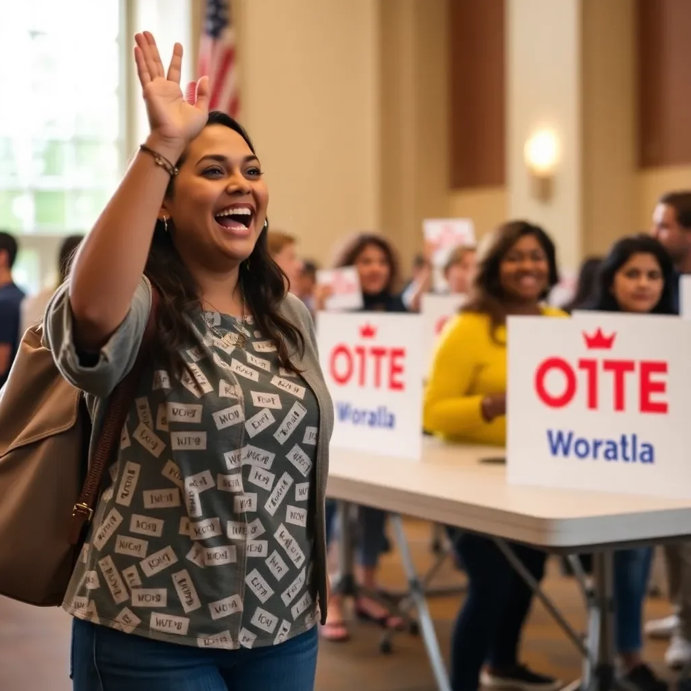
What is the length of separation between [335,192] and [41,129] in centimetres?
308

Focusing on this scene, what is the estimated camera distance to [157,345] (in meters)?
1.62

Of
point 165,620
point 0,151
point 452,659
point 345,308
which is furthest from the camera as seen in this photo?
point 0,151

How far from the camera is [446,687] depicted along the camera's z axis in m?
3.34

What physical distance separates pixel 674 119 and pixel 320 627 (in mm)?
5905

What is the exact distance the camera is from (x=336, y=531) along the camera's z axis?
6274 millimetres

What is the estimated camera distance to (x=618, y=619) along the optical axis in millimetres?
3772

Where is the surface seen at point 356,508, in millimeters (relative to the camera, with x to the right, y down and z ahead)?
(51, 761, 5399)

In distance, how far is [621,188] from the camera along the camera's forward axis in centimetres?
963

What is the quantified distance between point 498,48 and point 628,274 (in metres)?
7.33

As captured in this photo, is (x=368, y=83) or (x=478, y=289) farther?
(x=368, y=83)

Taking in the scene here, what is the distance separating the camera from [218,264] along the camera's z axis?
172 cm

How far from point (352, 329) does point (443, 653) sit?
58.9 inches

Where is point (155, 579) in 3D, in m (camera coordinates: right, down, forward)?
(-0.26, 0.32, 1.61)

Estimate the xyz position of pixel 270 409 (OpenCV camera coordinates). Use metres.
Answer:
(-0.11, 0.09, 1.66)

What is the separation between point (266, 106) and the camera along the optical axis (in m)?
11.5

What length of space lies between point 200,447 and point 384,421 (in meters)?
2.00

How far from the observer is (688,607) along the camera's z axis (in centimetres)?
401

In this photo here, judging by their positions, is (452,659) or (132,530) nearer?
(132,530)

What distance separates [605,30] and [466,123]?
2154mm

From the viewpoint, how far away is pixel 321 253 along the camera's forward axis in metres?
11.6

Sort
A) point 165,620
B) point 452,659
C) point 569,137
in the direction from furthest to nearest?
point 569,137, point 452,659, point 165,620

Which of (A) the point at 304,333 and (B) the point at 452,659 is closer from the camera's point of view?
(A) the point at 304,333
